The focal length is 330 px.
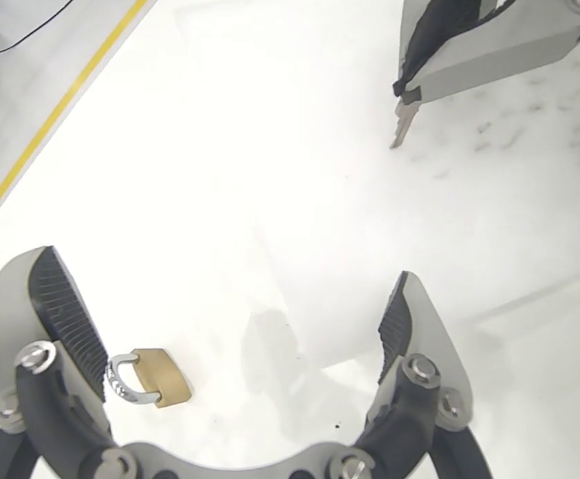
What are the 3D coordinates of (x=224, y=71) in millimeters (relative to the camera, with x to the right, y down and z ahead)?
(-61, -156, 308)

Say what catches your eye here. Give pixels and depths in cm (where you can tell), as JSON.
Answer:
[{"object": "tabletop", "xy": [261, 171], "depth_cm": 26.4}, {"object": "key", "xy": [405, 125]}, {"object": "padlock", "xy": [155, 377], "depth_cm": 20.5}]

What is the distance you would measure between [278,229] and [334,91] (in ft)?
0.382

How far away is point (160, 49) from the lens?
1.139 feet

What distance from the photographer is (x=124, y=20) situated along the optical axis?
5.451ft

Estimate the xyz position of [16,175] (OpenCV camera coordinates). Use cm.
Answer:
(-148.9, -36.2, 159.2)

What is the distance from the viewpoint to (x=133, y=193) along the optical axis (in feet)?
0.978

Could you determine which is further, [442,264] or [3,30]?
[3,30]

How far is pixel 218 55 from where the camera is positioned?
317 mm

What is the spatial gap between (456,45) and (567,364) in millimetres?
167

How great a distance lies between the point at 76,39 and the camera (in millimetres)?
1784

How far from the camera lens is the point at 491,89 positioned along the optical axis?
0.231 metres

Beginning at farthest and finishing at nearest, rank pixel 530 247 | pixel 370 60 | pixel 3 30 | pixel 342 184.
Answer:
pixel 3 30, pixel 370 60, pixel 342 184, pixel 530 247

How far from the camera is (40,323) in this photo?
0.235 ft

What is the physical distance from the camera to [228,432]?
212 mm

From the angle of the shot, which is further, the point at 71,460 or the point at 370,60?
the point at 370,60

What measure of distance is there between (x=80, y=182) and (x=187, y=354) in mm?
228

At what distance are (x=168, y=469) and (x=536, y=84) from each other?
28.1cm
